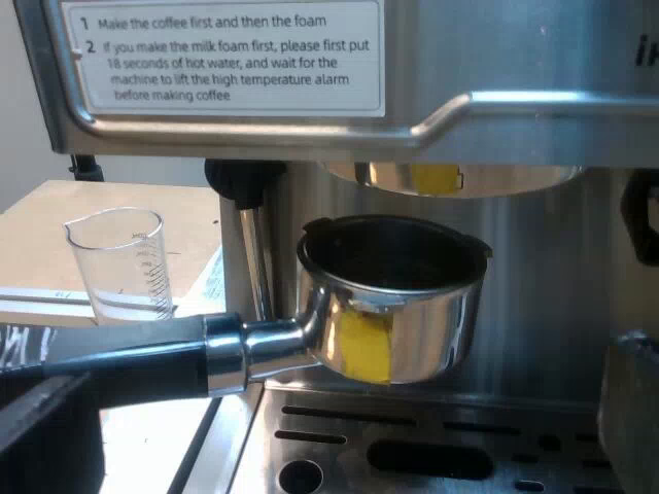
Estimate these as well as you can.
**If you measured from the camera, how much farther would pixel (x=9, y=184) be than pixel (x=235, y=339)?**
approximately 881 mm

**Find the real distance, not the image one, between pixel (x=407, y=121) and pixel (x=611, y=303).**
approximately 185 mm

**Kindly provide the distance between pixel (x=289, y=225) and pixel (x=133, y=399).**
approximately 113 mm

